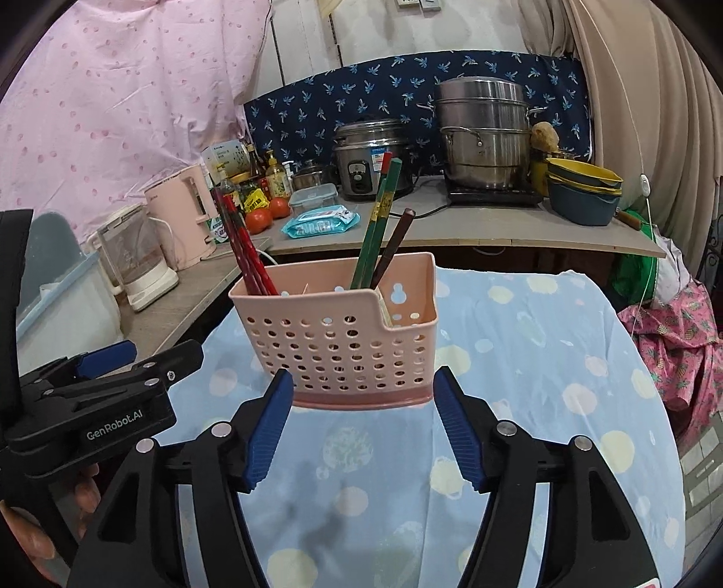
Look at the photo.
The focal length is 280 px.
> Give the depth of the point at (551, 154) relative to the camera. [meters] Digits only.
0.64
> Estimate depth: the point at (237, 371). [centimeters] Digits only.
35
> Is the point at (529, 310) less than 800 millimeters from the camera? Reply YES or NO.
YES
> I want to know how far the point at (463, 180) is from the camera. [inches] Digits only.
28
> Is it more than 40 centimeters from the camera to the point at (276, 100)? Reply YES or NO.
YES
